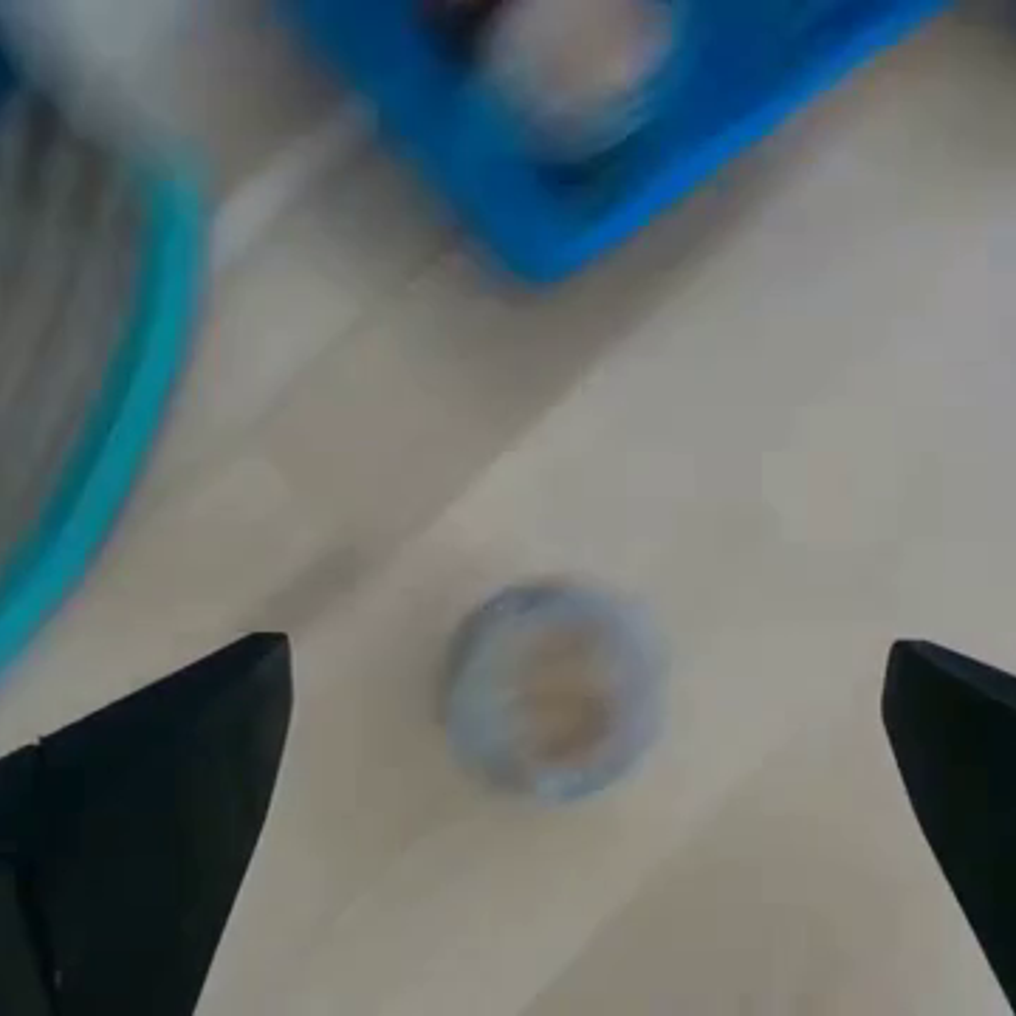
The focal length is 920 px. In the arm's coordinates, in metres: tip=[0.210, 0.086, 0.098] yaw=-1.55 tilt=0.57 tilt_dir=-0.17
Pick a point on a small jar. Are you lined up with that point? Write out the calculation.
Small jar: at (551, 681)
Going straight down, the gripper lands at: (518, 687)
Offset right in the image ~ 0.006 m
Offset up in the image ~ 0.001 m
Image right, in the arm's axes = (cos(yaw), sin(yaw)) = (cos(-1.55), sin(-1.55)) = (0.021, -1.000)
Image up, in the arm's axes = (-sin(yaw), cos(yaw)) = (1.000, 0.021)
Move = offset right * image right + offset up * image up = 0.006 * (0.021, -1.000) + 0.001 * (1.000, 0.021) = (0.001, -0.006) m
New position = tip + move = (0.210, 0.086) + (0.001, -0.006) = (0.211, 0.080) m
Distance to move = sqrt(0.001**2 + (-0.006)**2) = 0.006 m
Lined up (within 0.02 m)? 0.006 < 0.02, so yes
